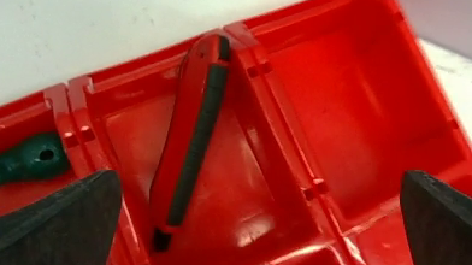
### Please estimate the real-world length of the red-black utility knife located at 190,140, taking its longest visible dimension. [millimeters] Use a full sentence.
The longest measurement of the red-black utility knife located at 190,140 is around 157 mm.

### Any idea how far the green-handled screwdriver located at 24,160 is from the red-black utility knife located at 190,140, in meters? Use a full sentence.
Going straight from the green-handled screwdriver located at 24,160 to the red-black utility knife located at 190,140 covers 0.113 m.

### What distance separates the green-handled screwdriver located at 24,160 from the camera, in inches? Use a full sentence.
The green-handled screwdriver located at 24,160 sits 12.2 in from the camera.

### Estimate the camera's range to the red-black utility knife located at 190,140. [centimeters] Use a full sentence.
The estimated depth of the red-black utility knife located at 190,140 from the camera is 30.7 cm.

